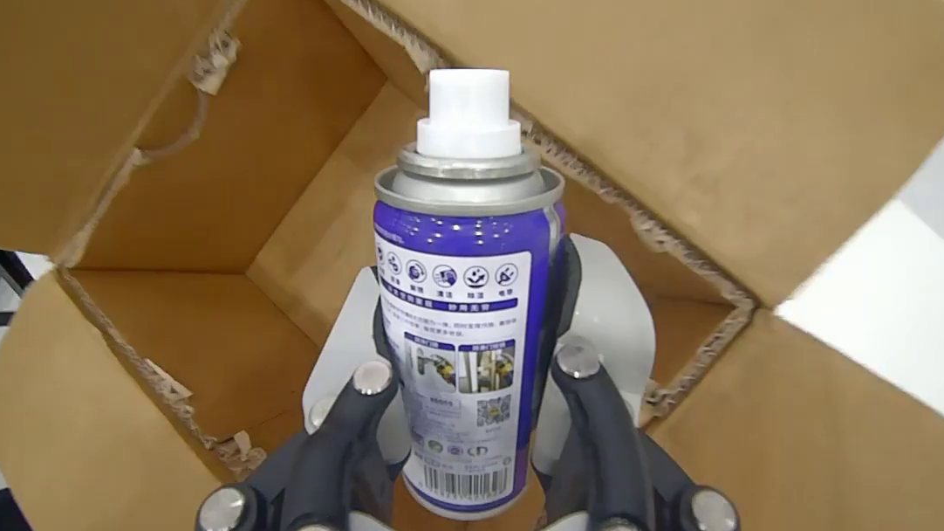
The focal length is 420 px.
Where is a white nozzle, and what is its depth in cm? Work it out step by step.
Pixel: (467, 113)
Edge pixels: (468, 68), (468, 159)
Size in pixels = 159 - 68 = 91 px
True size: about 1.8 cm
Depth = focal length * true size / size in pixels = 420 * 1.8 / 91 = 8.3 cm
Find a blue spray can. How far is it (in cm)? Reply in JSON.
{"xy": [456, 315], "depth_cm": 8.9}
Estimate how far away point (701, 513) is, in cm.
6.4
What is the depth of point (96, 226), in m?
0.25
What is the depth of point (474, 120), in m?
0.09
